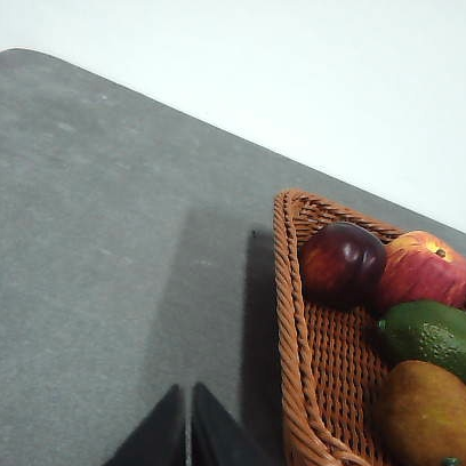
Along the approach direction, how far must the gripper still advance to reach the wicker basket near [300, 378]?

101 mm.

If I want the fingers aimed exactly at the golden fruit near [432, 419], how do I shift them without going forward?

Right: 124 mm, down: 92 mm.

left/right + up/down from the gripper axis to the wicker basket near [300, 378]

Right: 50 mm, down: 57 mm.

